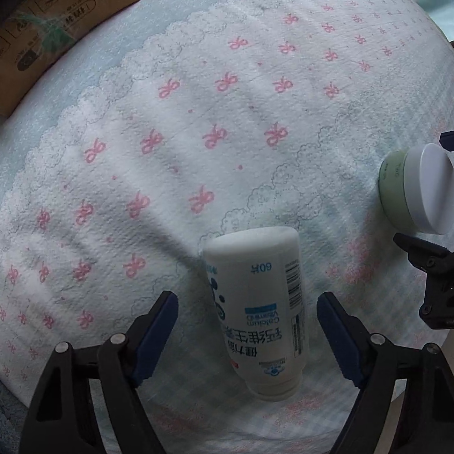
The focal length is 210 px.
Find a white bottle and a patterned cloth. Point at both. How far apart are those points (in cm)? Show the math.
White bottle: pixel (256, 314), depth ~ 8.7 cm
Patterned cloth: pixel (176, 157), depth ~ 11.2 cm
Difference in the image plane ~ 9.0 cm
Depth difference = 11.2 - 8.7 = 2.5 cm
Total distance = sqrt(difference in the image plane**2 + depth difference**2) = sqrt(9.0**2 + 2.5**2) = 9.3 cm
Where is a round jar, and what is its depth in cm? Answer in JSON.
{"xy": [417, 189], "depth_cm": 10.2}
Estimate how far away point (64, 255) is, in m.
0.103
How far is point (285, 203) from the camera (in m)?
0.127
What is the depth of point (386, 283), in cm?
14.9
